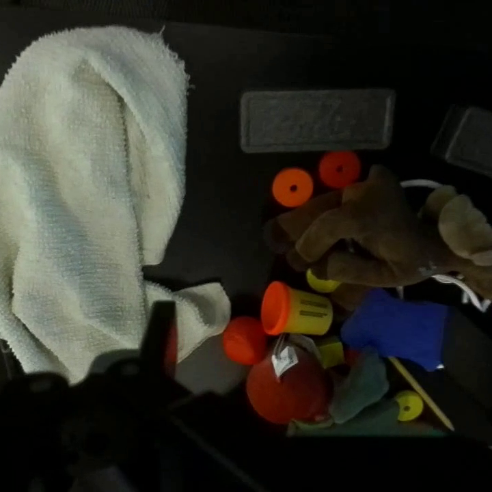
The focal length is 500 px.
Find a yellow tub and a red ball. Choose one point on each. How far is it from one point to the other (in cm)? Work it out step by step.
Yellow tub: pixel (303, 311), depth: about 45.2 cm
Red ball: pixel (286, 387), depth: about 46.1 cm
Difference in the image plane: about 7.2 cm
Depth difference = 46.1 - 45.2 = 0.9 cm
Total distance = sqrt(difference in the image plane^2 + depth difference^2) = sqrt(7.2^2 + 0.9^2) = 7.3 cm
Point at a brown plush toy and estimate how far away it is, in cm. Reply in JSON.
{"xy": [392, 240], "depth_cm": 38.7}
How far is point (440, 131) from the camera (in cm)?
41.5
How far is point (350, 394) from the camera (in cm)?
47.3
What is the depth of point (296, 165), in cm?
44.1
